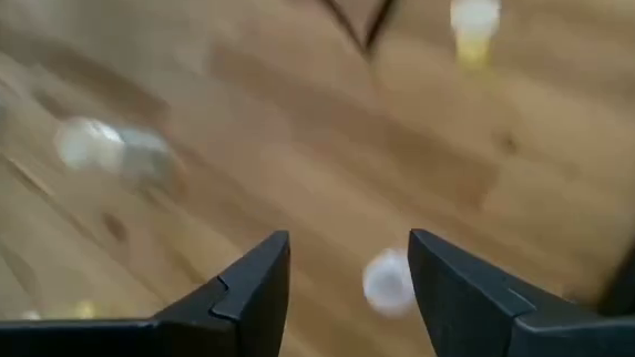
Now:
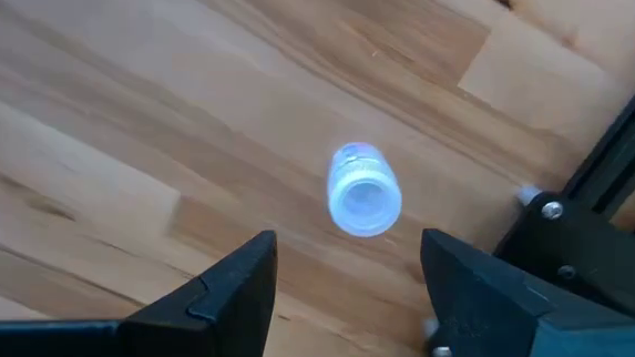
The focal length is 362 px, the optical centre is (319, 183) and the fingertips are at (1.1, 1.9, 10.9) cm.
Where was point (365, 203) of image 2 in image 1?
[391, 290]
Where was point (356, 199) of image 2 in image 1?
[386, 286]
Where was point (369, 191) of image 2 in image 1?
[395, 282]
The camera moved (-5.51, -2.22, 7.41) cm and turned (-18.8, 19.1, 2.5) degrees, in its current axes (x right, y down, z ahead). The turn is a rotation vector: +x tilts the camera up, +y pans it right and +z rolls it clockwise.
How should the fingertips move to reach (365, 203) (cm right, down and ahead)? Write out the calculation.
In image 1: (391, 290)
Lens distortion: small
With the camera's turn undone = (391, 290) rotated by (18.8, -19.1, -2.5) degrees = (269, 166)
Shift in x = 269 − 365 = -96 px
Pixels from centre = 269 − 319 = -50 px
Depth = (focal length × move right − pixels from centre × move ahead) / shift = (362 × (-5.51) − (-50) × 7.41) / (-96) = (-1994.62 − (-370.5)) / (-96) = -1624.12 / (-96) = 16.9 cm
Right of the camera = (x − centre x) × depth / focal length = (365 − 319) × 16.9 / 362 = 2.1 cm
Down from the camera = (y − centre y) × depth / focal length = (203 − 183) × 16.9 / 362 = 0.9 cm
From the fingertips = (right, down, depth) − fingertips = (2.1, 0.9, 16.9) − (1.1, 1.9, 10.9) = (1.0, -1.0, 6.0) cm
If I closed now, would that point be between the fingertips? no
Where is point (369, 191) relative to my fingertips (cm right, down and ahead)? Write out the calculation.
In image 1: (395, 282)
Lens distortion: small
With the camera's turn undone = (395, 282) rotated by (18.8, -19.1, -2.5) degrees = (273, 159)
Shift in x = 273 − 369 = -96 px
Pixels from centre = 273 − 319 = -46 px
Depth = (focal length × move right − pixels from centre × move ahead) / shift = (362 × (-5.51) − (-46) × 7.41) / (-96) = (-1994.62 − (-340.86)) / (-96) = -1653.76 / (-96) = 17.2 cm
Right of the camera = (x − centre x) × depth / focal length = (369 − 319) × 17.2 / 362 = 2.4 cm
Down from the camera = (y − centre y) × depth / focal length = (191 − 183) × 17.2 / 362 = 0.4 cm
From the fingertips = (right, down, depth) − fingertips = (2.4, 0.4, 17.2) − (1.1, 1.9, 10.9) = (1.3, -1.5, 6.3) cm
If I closed now, would that point be between the fingertips? no
